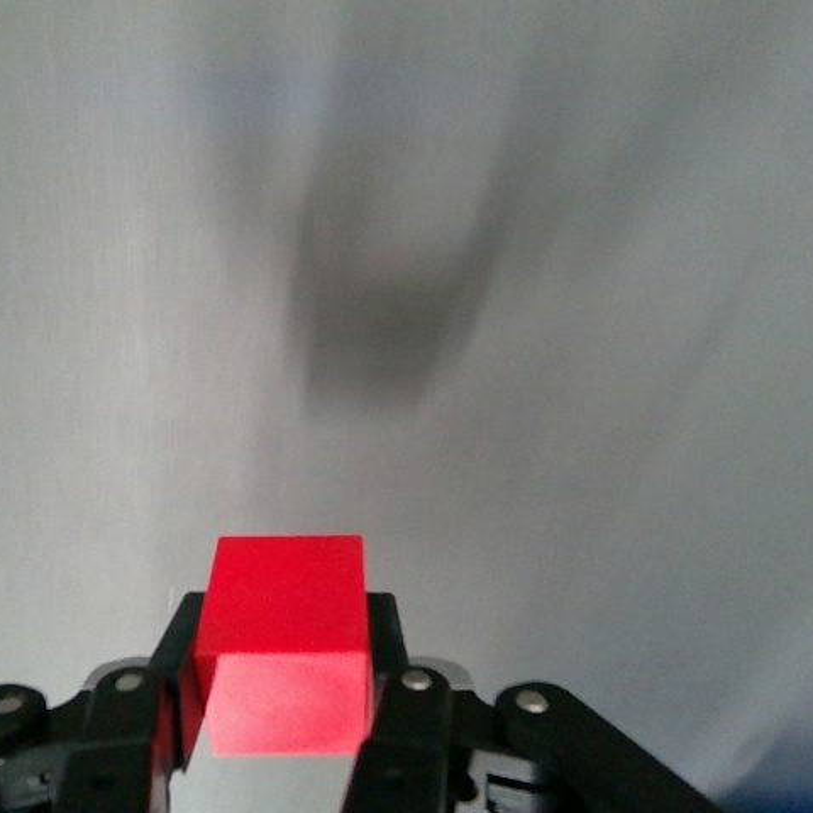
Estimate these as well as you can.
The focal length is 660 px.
Q: The red cube width (metres)? Number only.
A: 0.033
Q: I'd like the distance from the camera to the red cube. [metres] Number only.
A: 0.125
